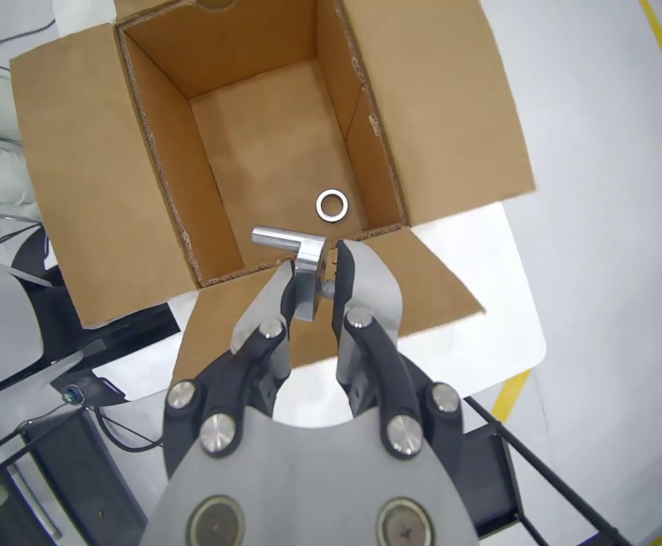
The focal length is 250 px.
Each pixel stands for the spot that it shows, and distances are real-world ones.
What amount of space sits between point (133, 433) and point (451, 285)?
144.8 centimetres

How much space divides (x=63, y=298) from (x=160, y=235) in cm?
59.9

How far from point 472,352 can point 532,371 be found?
1.02 m

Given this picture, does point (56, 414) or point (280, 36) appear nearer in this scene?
point (280, 36)

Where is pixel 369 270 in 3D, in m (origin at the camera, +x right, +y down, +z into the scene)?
(0.019, 0.003, 0.098)

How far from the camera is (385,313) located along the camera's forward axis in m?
0.09

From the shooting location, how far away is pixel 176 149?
298 mm

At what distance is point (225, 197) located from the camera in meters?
0.40

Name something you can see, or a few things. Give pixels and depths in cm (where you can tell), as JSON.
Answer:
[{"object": "metal ring", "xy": [331, 205]}, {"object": "metal block", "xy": [309, 279], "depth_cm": 10.7}]

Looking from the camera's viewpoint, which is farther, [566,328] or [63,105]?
[566,328]

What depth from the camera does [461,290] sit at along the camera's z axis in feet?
0.56

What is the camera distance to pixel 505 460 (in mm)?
654

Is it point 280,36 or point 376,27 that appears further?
point 280,36

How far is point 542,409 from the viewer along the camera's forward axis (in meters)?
1.08

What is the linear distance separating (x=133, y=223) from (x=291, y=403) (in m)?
0.38

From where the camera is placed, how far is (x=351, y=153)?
37.4 cm

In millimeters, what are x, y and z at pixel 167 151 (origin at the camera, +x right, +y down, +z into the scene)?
(-177, -131, 279)

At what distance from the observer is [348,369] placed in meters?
0.09
